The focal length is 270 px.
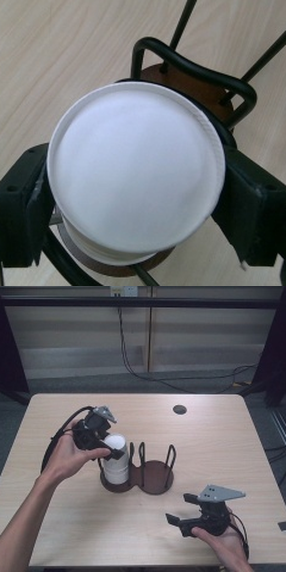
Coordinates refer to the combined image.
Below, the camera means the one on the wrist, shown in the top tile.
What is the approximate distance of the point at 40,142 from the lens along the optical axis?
0.234 meters

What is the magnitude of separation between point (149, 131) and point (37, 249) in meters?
0.049

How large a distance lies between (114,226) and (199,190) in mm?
27

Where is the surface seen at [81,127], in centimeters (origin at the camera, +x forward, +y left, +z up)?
(8.2, 2.0, 0.5)

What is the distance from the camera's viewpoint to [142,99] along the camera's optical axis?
0.087 meters

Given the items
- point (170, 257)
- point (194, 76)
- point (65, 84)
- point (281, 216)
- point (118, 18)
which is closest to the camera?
point (281, 216)

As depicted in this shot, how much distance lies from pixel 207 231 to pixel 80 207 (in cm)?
18.2

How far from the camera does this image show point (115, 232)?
7.3 cm

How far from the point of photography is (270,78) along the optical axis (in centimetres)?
29.1

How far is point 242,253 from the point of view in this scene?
8.1 centimetres

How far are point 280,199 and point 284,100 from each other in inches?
9.51

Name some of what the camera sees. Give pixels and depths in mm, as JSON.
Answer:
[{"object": "white cups", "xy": [136, 175], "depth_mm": 80}]

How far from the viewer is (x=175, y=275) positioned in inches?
8.54

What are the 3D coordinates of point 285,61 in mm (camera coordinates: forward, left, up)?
(301, -147, 85)

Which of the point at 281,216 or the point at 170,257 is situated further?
the point at 170,257

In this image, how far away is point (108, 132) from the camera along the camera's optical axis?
3.25 inches

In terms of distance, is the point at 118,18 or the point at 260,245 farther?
the point at 118,18

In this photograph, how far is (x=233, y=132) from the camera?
26.5 cm
